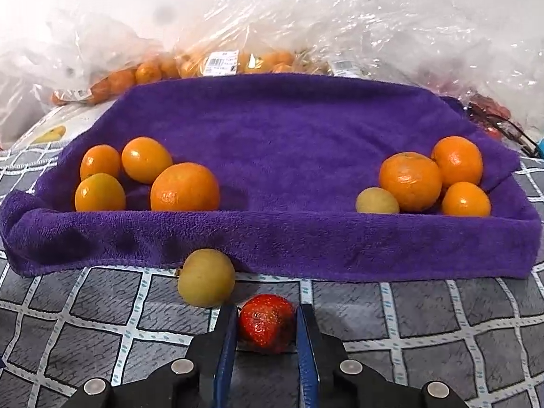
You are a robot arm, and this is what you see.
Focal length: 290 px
Operator: To reach the red strawberry @ (x=266, y=328) in this image, which way should the purple towel @ (x=285, y=138) go vertically?
Robot: down
Operator: To get to the small yellow fruit @ (x=377, y=202), does the purple towel @ (x=285, y=138) need to travel up or down in the frame?
Robot: down
Operator: To end up at the red strawberry @ (x=266, y=328), should the small yellow fruit @ (x=377, y=202) be nudged left or right?
Robot: left
Operator: Using the yellow-green round fruit @ (x=206, y=276) as the anchor, say whether the small yellow fruit @ (x=377, y=202) is right or left of it in the image.
Robot: right
Operator: I'm curious, is the yellow-green round fruit @ (x=206, y=276) narrower than 0.04 metres?
Robot: Yes.
Operator: Is the red strawberry @ (x=266, y=328) at a larger or smaller distance from the camera than the purple towel @ (x=285, y=138)? Say farther or closer.
Robot: closer
Operator: Image-space vertical direction needed to move the purple towel @ (x=285, y=138) onto the yellow-green round fruit @ (x=206, y=276): up or down?
Robot: down
